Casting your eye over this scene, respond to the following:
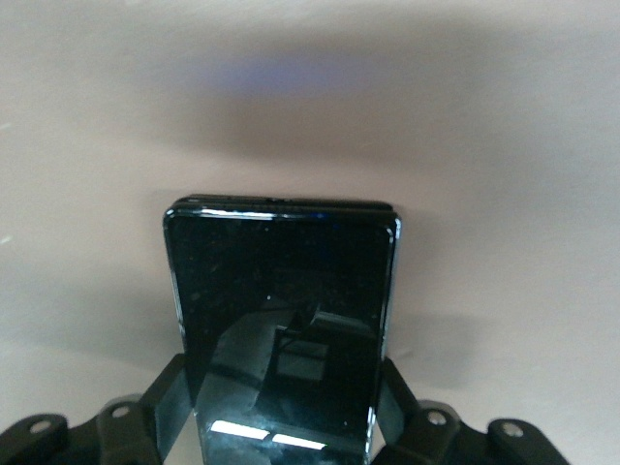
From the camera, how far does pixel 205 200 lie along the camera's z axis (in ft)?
0.38

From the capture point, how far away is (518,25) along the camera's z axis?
9.2 centimetres

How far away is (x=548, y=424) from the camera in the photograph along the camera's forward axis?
0.512 ft

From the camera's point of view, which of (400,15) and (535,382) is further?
(535,382)

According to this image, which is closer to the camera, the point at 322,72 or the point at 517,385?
the point at 322,72

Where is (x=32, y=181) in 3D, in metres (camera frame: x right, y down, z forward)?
(-0.094, -0.018, 0.125)

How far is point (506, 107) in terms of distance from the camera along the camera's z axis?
10.1 cm

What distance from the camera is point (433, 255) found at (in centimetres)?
12.4

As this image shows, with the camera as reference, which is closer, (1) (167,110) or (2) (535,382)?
(1) (167,110)

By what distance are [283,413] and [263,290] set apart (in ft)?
0.18

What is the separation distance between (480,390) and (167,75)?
0.16m

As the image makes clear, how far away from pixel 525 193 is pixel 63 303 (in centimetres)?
17.3

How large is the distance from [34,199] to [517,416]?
204mm

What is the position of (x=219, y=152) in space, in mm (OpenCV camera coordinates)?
(-28, -25, 114)

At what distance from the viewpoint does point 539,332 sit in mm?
134

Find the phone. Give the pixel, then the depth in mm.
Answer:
[287, 310], 123 mm

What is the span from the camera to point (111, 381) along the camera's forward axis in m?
0.17

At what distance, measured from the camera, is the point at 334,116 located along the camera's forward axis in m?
0.11
